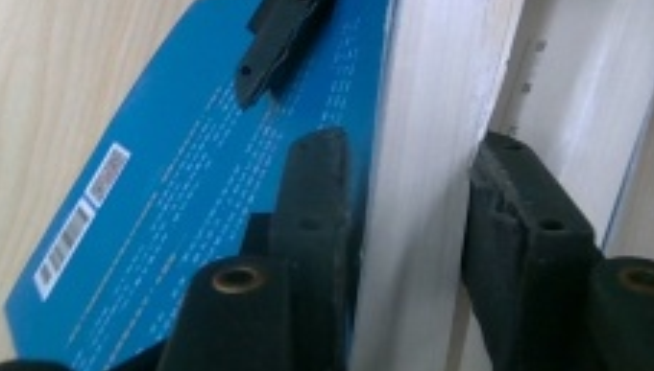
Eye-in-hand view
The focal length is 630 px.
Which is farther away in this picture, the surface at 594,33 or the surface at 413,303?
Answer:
The surface at 594,33.
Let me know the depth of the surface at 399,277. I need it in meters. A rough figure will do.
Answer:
0.09 m.
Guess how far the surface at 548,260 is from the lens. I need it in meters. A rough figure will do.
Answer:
0.07 m.
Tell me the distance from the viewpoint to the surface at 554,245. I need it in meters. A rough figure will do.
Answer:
0.07 m.
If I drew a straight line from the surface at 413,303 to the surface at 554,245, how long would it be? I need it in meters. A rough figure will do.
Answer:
0.03 m.
